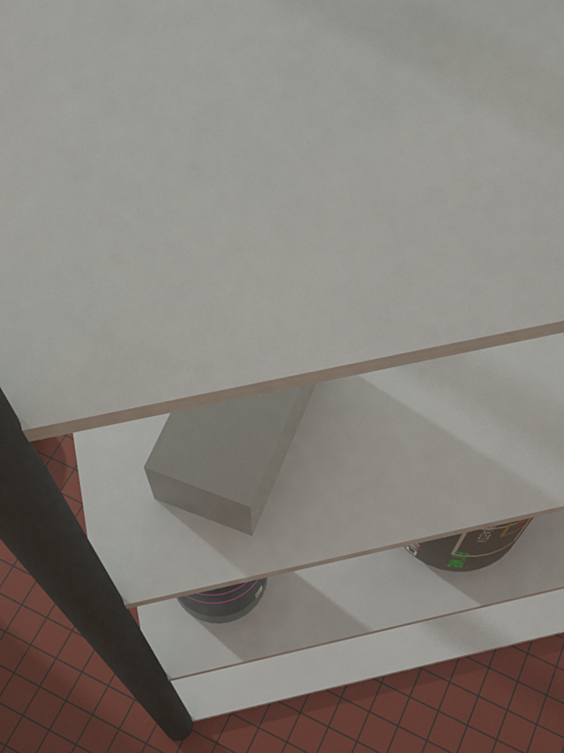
Which sits further from the lens, the spot at pixel (479,637) or the spot at pixel (475,305)?
Options: the spot at pixel (475,305) | the spot at pixel (479,637)
the spot at pixel (479,637)
Which sits further from the lens, the spot at pixel (429,9) or the spot at pixel (410,248)?
Options: the spot at pixel (429,9) | the spot at pixel (410,248)
the spot at pixel (429,9)
Which sits further from the lens, the spot at pixel (155,19) or the spot at pixel (496,398)?
Options: the spot at pixel (496,398) | the spot at pixel (155,19)
the spot at pixel (496,398)
If you stretched a string from the spot at pixel (410,248) straight to the spot at pixel (496,398), how long would it be?
Options: 6.9 centimetres | 16.3 centimetres | 10.6 centimetres
16.3 centimetres
What's the distance from my viewpoint to the spot at pixel (468,626)?
Options: 62.4 centimetres | 136.1 centimetres | 28.6 centimetres
62.4 centimetres
Length of the straight line joining the spot at pixel (468,626) and the spot at pixel (155,19)?
Options: 179.6 centimetres | 48.0 centimetres | 92.9 centimetres | 347.4 centimetres
48.0 centimetres
Not the pixel distance, the real one: how far is the spot at pixel (475,305) from the spot at pixel (429,9)?
Options: 66.7 centimetres | 34.8 centimetres | 9.5 centimetres | 18.1 centimetres
9.5 centimetres
